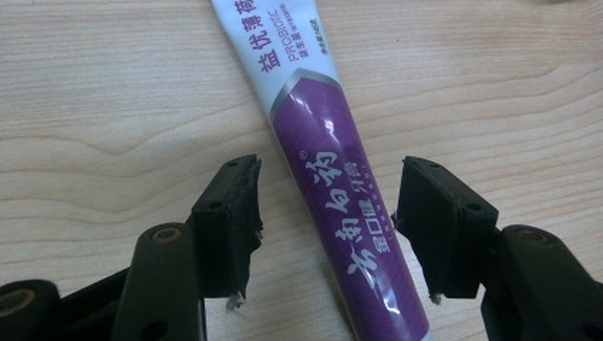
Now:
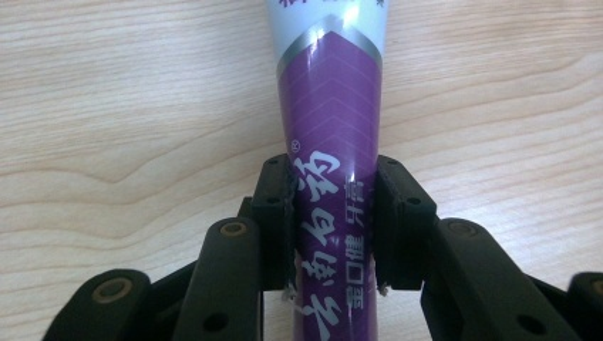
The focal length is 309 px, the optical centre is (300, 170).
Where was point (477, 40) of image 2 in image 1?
[469, 45]
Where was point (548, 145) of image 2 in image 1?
[530, 143]
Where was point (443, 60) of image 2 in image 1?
[439, 60]
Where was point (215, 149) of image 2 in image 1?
[224, 127]
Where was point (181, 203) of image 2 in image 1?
[186, 179]
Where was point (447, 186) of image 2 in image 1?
hidden
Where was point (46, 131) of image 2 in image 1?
[49, 98]
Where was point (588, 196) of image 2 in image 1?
[564, 191]
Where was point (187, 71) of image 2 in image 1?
[200, 50]
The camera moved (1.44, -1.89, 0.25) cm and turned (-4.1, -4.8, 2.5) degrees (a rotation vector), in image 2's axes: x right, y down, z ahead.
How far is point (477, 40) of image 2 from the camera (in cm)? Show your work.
Match in image 1: (469, 45)
Lens distortion: small
With the camera's turn undone = (469, 45) rotated by (4.1, 4.8, -2.5) degrees = (504, 2)
Disparity in y = 2 - 40 = -38 px
Pixels from centre = 2 - 170 = -168 px
Depth = (focal length · move down - pixels from centre · move ahead) / disparity = (309 · (-1.89) - (-168) · 0.25) / (-38) = (-584.01 - (-42)) / (-38) = -542.01 / (-38) = 14.3 cm
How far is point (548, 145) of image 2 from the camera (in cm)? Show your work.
Match in image 1: (530, 143)
Lens distortion: small
With the camera's turn undone = (530, 143) rotated by (4.1, 4.8, -2.5) degrees = (574, 106)
Disparity in y = 106 - 145 = -39 px
Pixels from centre = 106 - 170 = -64 px
Depth = (focal length · move down - pixels from centre · move ahead) / disparity = (309 · (-1.89) - (-64) · 0.25) / (-39) = (-584.01 - (-16)) / (-39) = -568.01 / (-39) = 14.6 cm
